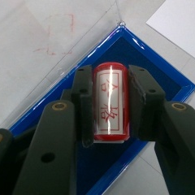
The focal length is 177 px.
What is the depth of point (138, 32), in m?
0.169
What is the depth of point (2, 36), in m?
0.171
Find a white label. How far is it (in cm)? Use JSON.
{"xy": [110, 101], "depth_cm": 10.3}
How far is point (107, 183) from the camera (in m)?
0.128
